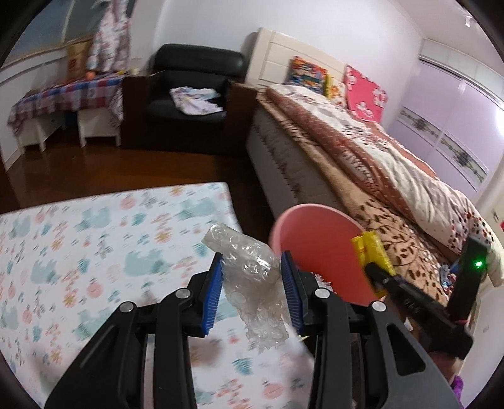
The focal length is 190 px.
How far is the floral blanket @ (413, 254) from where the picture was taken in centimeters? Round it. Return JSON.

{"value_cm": 36}

